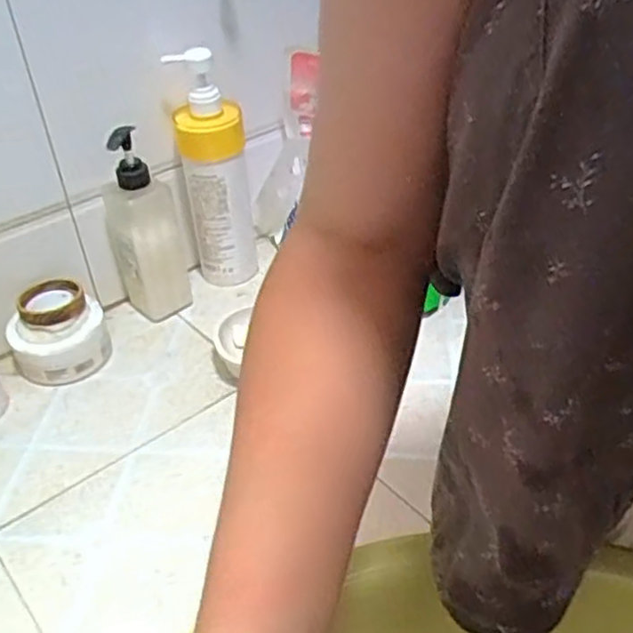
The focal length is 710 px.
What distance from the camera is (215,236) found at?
0.895 m

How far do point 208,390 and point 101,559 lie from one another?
0.217 metres

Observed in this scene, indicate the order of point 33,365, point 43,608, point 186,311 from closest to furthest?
point 43,608 < point 33,365 < point 186,311

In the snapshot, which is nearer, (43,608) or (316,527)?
(316,527)

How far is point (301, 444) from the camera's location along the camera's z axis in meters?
0.283

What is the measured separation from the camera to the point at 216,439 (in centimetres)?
71.1

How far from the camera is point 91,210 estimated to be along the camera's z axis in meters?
0.845

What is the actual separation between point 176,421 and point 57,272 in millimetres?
244

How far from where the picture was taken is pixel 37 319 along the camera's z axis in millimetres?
764

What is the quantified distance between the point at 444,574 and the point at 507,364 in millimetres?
151

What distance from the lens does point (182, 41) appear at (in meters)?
1.220

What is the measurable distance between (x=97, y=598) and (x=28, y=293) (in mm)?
376

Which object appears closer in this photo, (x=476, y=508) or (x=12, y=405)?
(x=476, y=508)

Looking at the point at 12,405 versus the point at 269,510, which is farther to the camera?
the point at 12,405

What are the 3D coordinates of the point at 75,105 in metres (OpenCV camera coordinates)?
(-0.374, -0.326, 1.112)

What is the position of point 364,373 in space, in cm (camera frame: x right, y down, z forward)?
(2.1, 2.5, 30.7)

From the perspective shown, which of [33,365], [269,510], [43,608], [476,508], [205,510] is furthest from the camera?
[33,365]

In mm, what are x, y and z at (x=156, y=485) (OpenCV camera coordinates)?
(-151, 161, 668)

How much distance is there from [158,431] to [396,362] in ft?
1.489

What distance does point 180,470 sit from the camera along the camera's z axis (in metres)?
0.681

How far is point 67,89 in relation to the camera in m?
1.071

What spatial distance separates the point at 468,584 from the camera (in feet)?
1.019

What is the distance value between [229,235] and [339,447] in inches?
25.13
